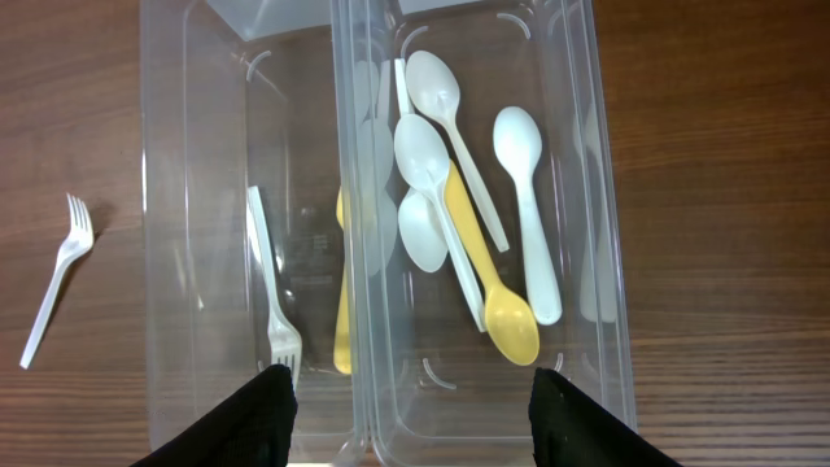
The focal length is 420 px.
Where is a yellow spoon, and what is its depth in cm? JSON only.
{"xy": [509, 315], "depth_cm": 29.1}
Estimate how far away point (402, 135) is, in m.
0.310
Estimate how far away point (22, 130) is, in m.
0.395
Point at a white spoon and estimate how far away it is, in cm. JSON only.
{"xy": [516, 138], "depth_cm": 30.1}
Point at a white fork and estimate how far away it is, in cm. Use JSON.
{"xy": [75, 245], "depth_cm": 37.0}
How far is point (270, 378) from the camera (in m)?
0.084
